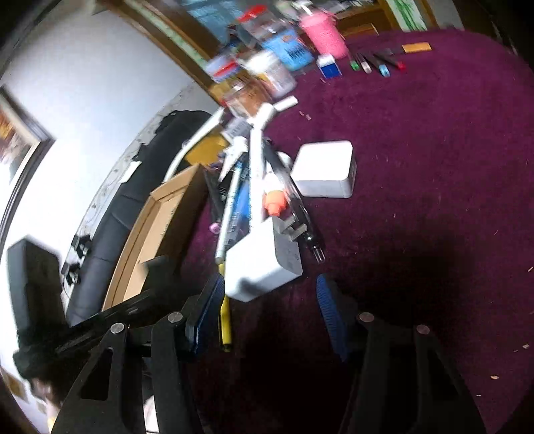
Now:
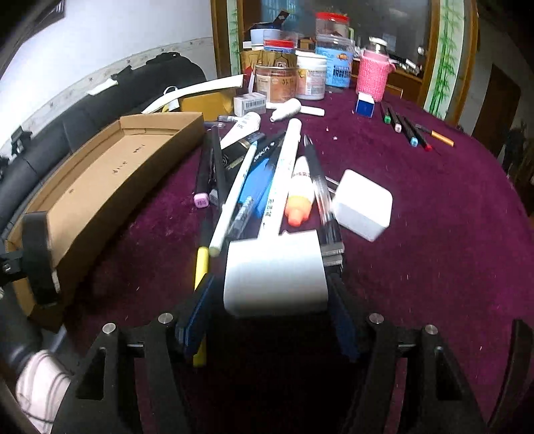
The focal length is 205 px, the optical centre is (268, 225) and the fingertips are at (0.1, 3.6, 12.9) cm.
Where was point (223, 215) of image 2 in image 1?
[221, 234]
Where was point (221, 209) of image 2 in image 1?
[220, 231]
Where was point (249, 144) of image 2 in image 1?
[236, 168]
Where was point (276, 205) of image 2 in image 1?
[254, 208]
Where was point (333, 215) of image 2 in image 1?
[297, 193]
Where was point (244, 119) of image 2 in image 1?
[233, 147]
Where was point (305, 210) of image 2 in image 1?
[276, 201]
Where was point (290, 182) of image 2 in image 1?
[263, 184]
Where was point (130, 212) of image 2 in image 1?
[178, 258]
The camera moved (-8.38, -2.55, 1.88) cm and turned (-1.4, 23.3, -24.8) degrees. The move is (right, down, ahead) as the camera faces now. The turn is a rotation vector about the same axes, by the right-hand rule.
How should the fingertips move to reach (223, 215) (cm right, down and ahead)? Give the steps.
Same point in image 1: (221, 234)
Lens distortion: small
Corrected for the turn = (221, 234) rotated by (1.4, -23.3, 24.8) degrees = (123, 185)
Shift in x = 123 − 223 = -100 px
Pixels from centre = 123 − 268 = -145 px
Depth = (focal length × move right − pixels from centre × move ahead) / shift = (205 × (-8.38) − (-145) × 1.88) / (-100) = (-1717.9 − (-272.6)) / (-100) = -1445.3 / (-100) = 14.5 cm
Right of the camera = (x − centre x) × depth / focal length = (223 − 268) × 14.5 / 205 = -3.2 cm
Down from the camera = (y − centre y) × depth / focal length = (215 − 225) × 14.5 / 205 = -0.7 cm
From the fingertips = (right, down, depth) − fingertips = (-3.2, -0.7, 14.5) − (0.1, 3.6, 12.9) = (-3.3, -4.3, 1.6) cm
Between the fingers? no
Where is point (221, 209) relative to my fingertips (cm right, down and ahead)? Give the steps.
Same point in image 1: (220, 231)
Lens distortion: small
Corrected for the turn = (220, 231) rotated by (1.4, -23.3, 24.8) degrees = (123, 181)
Shift in x = 123 − 221 = -98 px
Pixels from centre = 123 − 268 = -145 px
Depth = (focal length × move right − pixels from centre × move ahead) / shift = (205 × (-8.38) − (-145) × 1.88) / (-98) = (-1717.9 − (-272.6)) / (-98) = -1445.3 / (-98) = 14.7 cm
Right of the camera = (x − centre x) × depth / focal length = (221 − 268) × 14.7 / 205 = -3.4 cm
Down from the camera = (y − centre y) × depth / focal length = (209 − 225) × 14.7 / 205 = -1.1 cm
From the fingertips = (right, down, depth) − fingertips = (-3.4, -1.1, 14.7) − (0.1, 3.6, 12.9) = (-3.5, -4.7, 1.8) cm
Between the fingers? no
